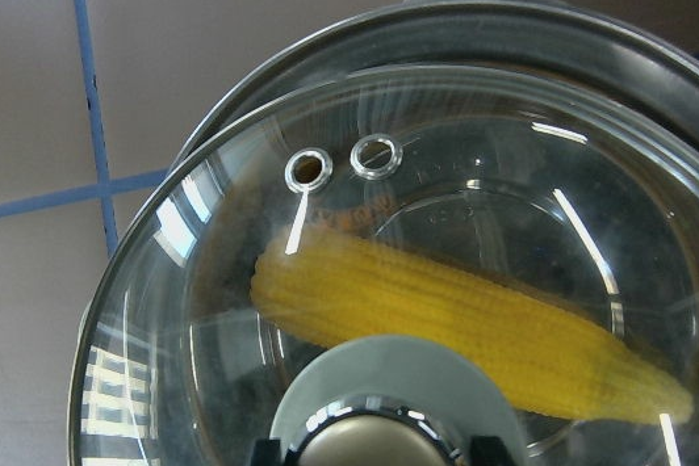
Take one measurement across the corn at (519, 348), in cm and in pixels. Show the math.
Physical size: about 16.4 cm
Endpoints: (256, 264), (691, 403)
Size in the image = sqrt((691 - 256)^2 + (403 - 264)^2) = 457 px
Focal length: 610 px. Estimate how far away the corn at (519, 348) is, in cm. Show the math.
Distance from the camera = focal length * physical size / size in the image = 610 * 16.4 / 457 = 21.9 cm
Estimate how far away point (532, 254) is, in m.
0.23
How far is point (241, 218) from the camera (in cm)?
23.5
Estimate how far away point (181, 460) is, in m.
0.24
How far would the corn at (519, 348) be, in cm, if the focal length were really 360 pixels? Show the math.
Distance from the camera = focal length * physical size / size in the image = 360 * 16.4 / 457 = 12.9 cm
